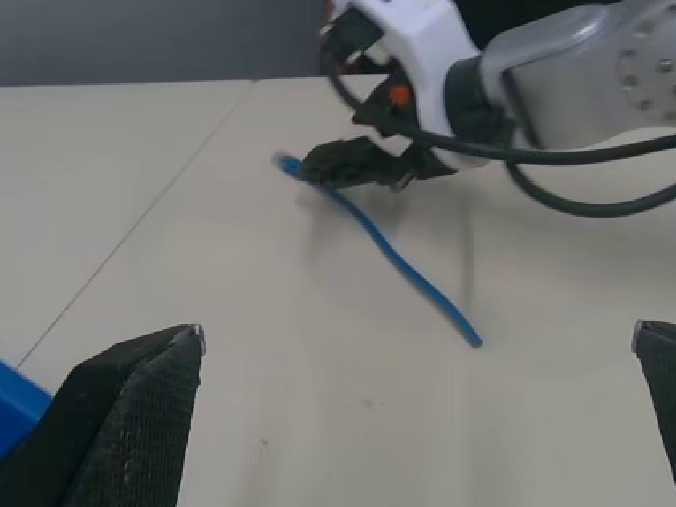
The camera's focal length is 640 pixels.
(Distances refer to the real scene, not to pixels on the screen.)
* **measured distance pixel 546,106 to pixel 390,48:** 8.5 cm
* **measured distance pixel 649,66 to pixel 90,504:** 26.6 cm
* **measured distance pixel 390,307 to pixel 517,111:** 12.0 cm
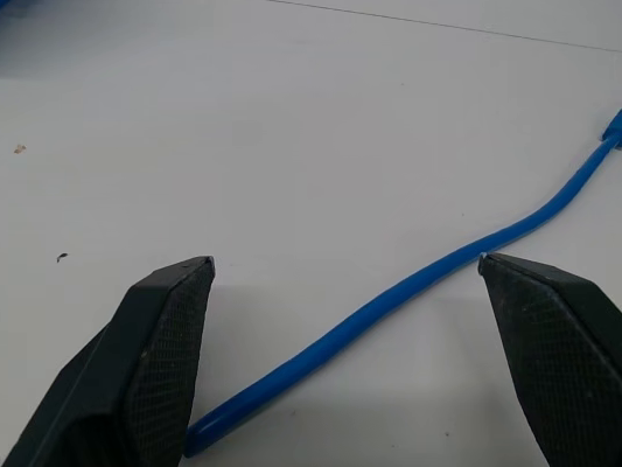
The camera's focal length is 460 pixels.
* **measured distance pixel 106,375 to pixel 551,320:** 6.8 cm
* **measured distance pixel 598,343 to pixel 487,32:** 23.8 cm
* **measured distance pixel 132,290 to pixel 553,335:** 6.9 cm
